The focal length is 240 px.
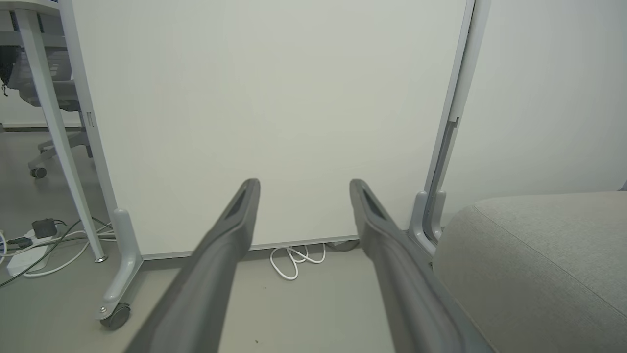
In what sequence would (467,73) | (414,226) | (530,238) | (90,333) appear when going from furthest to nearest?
(414,226) → (467,73) → (90,333) → (530,238)

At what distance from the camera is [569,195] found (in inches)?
23.64

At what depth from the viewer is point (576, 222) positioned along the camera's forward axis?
459mm

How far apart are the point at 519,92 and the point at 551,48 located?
0.540ft

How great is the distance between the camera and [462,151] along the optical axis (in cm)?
83.6

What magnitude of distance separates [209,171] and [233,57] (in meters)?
0.32

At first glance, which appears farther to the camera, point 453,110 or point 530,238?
point 453,110

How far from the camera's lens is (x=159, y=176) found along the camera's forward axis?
65.9 centimetres

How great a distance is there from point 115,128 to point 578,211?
1.11 m

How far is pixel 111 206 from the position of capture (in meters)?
0.66

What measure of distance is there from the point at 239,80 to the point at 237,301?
62.1cm

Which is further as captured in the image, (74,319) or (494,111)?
(494,111)

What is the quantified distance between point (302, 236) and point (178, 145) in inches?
19.10

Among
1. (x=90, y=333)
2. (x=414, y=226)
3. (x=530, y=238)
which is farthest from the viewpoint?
(x=414, y=226)

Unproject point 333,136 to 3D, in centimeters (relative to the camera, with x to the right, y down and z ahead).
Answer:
(6.1, -9.8, 71.9)

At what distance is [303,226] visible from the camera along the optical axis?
2.688ft

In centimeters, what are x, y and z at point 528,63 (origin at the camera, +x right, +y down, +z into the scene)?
(69.8, -34.5, 74.9)

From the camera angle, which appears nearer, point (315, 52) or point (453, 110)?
point (315, 52)

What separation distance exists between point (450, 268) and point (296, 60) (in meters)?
0.67

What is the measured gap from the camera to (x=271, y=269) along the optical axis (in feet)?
2.69

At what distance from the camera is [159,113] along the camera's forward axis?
0.60 m

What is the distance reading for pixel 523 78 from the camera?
767 millimetres

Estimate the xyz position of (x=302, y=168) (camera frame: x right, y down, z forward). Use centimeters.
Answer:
(-3.4, -0.2, 73.8)
